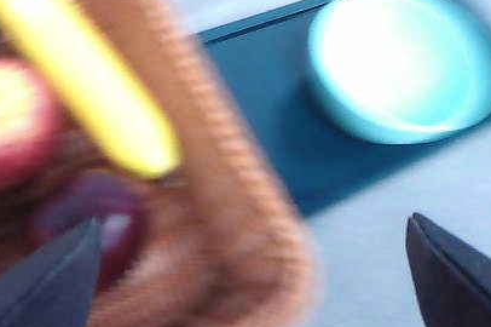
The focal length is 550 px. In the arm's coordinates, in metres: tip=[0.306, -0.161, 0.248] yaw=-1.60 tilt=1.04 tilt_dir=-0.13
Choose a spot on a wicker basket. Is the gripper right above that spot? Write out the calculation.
Wicker basket: pixel (247, 207)
Going straight down, the gripper lands: below the image
Error right in the image: about 0.020 m
Error up in the image: about 0.089 m
Image right, in the arm's axes = (cos(yaw), sin(yaw)) = (cos(-1.60), sin(-1.60)) = (-0.029, -1.000)
Image up, in the arm's axes = (-sin(yaw), cos(yaw)) = (1.000, -0.029)
Move = error right * image right + error up * image up = 0.020 * (-0.029, -1.000) + 0.089 * (1.000, -0.029) = (0.088, -0.023) m
Goal = tip + move = (0.306, -0.161) + (0.088, -0.023) = (0.394, -0.184) m
Length of the move = sqrt(0.088^2 + (-0.023)^2) = 0.091 m
Lined up (within 0.02 m)? 0.091 >= 0.02, so no
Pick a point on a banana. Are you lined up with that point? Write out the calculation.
Banana: pixel (58, 44)
Going straight down, the gripper lands: below the image
Error right in the image: about -0.097 m
Error up in the image: about 0.181 m
Image right, in the arm's axes = (cos(yaw), sin(yaw)) = (cos(-1.60), sin(-1.60)) = (-0.029, -1.000)
Image up, in the arm's axes = (-sin(yaw), cos(yaw)) = (1.000, -0.029)
Move = error right * image right + error up * image up = -0.097 * (-0.029, -1.000) + 0.181 * (1.000, -0.029) = (0.184, 0.092) m
Goal = tip + move = (0.306, -0.161) + (0.184, 0.092) = (0.490, -0.069) m
Length of the move = sqrt(0.184^2 + 0.092^2) = 0.206 m
Lined up (within 0.02 m)? 0.206 >= 0.02, so no
